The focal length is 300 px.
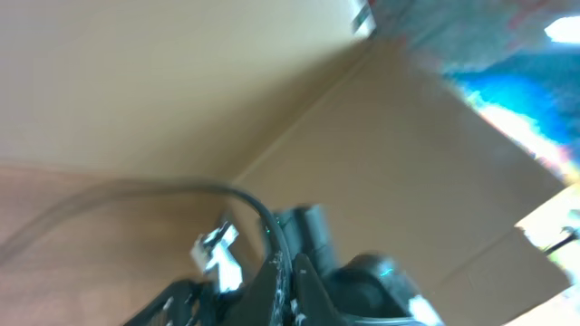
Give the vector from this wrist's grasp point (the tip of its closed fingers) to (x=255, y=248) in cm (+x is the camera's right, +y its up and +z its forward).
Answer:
(-12.0, -25.4, 90.0)

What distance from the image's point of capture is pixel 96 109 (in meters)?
0.586

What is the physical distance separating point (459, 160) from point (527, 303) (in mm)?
352

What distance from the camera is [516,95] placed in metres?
1.939

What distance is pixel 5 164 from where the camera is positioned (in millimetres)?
568

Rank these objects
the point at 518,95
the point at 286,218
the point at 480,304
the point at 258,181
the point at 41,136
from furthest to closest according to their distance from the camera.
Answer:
the point at 518,95 > the point at 258,181 > the point at 480,304 > the point at 41,136 > the point at 286,218

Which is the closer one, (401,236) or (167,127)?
(167,127)

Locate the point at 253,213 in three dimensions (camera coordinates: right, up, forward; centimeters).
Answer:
(-13.0, -17.2, 102.1)

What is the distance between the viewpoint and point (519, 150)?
2.321ft

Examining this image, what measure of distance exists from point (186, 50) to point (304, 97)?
424 mm

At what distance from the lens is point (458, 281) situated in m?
0.720

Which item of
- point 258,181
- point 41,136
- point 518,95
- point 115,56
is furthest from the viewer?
point 518,95

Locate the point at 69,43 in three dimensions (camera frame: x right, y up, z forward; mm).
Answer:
(-361, 197, 473)

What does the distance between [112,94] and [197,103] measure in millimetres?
186

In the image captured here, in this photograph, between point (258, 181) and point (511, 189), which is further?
point (258, 181)

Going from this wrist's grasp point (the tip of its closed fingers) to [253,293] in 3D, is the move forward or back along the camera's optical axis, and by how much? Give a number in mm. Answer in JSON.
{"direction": "back", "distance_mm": 29}

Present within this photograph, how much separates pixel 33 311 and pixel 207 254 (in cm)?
33.6

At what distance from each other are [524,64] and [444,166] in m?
1.773

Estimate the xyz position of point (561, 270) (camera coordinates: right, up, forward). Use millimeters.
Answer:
(588, -231, 632)

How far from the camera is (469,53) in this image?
2137 millimetres

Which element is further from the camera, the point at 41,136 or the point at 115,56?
the point at 41,136

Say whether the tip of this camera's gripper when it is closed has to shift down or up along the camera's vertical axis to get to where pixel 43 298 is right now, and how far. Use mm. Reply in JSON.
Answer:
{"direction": "down", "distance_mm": 183}

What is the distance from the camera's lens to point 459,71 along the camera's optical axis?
7.045 feet

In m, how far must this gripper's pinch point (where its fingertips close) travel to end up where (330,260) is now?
0.228

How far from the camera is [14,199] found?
537 millimetres

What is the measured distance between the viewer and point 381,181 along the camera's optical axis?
85.1 cm

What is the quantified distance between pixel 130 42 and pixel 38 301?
45.7cm
